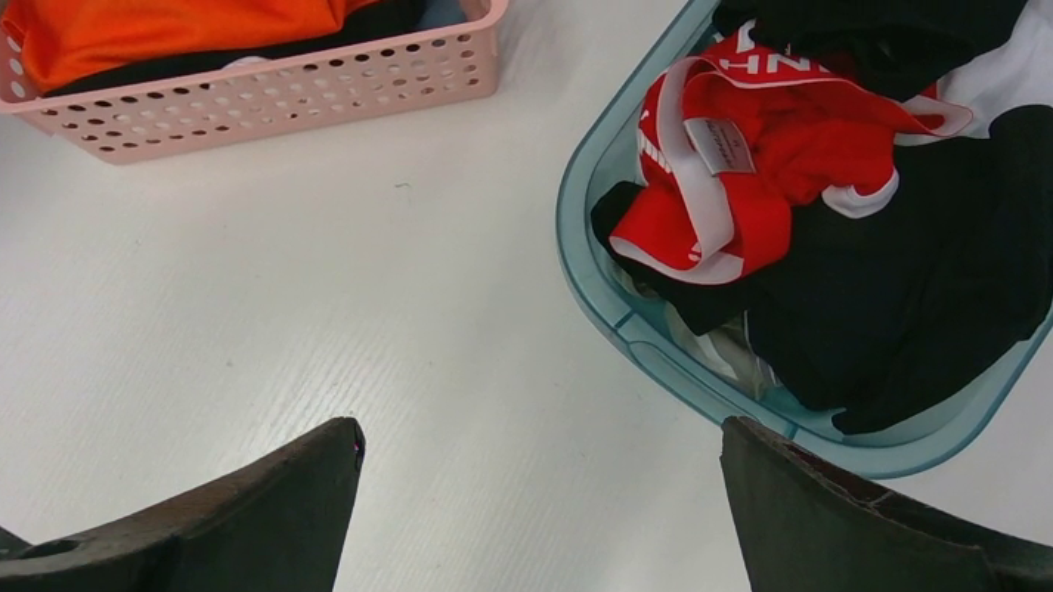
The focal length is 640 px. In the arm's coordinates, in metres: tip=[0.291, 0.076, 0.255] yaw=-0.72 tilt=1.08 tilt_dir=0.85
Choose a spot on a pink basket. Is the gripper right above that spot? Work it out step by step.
Pink basket: at (424, 70)
Going straight down, the gripper lands at: (541, 462)
Error right in the picture ≈ -0.070 m
Error up in the picture ≈ 0.231 m
Picture right, in the arm's axes = (cos(yaw), sin(yaw)) = (cos(-0.72), sin(-0.72)) = (0.752, -0.659)
Picture up, in the arm's axes = (-sin(yaw), cos(yaw)) = (0.659, 0.752)
Move = error right × picture right + error up × picture up = -0.070 × (0.752, -0.659) + 0.231 × (0.659, 0.752) = (0.100, 0.220) m
Goal = tip + move = (0.291, 0.076) + (0.100, 0.220) = (0.391, 0.296) m
Distance to move = √(0.100² + 0.220²) = 0.242 m
Lined up (within 0.02 m)? 0.242 ≥ 0.02, so no
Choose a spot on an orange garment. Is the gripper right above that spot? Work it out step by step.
Orange garment: at (80, 37)
Going straight down, the gripper lands at: (541, 462)
Error right in the picture ≈ -0.264 m
Error up in the picture ≈ 0.238 m
Picture right, in the arm's axes = (cos(yaw), sin(yaw)) = (cos(-0.72), sin(-0.72)) = (0.752, -0.659)
Picture up, in the arm's axes = (-sin(yaw), cos(yaw)) = (0.659, 0.752)
Move = error right × picture right + error up × picture up = -0.264 × (0.752, -0.659) + 0.238 × (0.659, 0.752) = (-0.042, 0.353) m
Goal = tip + move = (0.291, 0.076) + (-0.042, 0.353) = (0.249, 0.429) m
Distance to move = √((-0.042)² + 0.353²) = 0.355 m
Lined up (within 0.02 m)? 0.355 ≥ 0.02, so no
